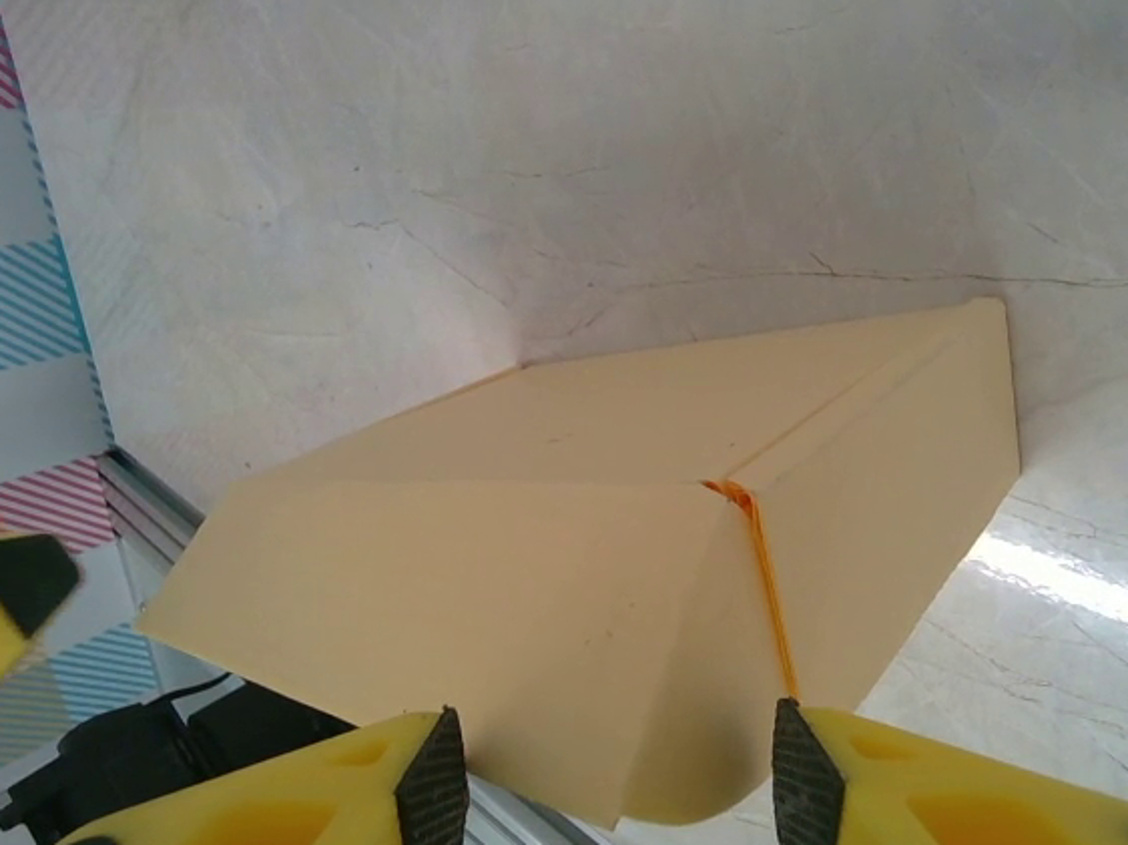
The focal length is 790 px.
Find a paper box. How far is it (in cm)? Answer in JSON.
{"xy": [514, 550], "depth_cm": 11.3}
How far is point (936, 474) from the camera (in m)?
0.136
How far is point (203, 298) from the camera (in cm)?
40.6
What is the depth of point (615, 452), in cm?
12.5
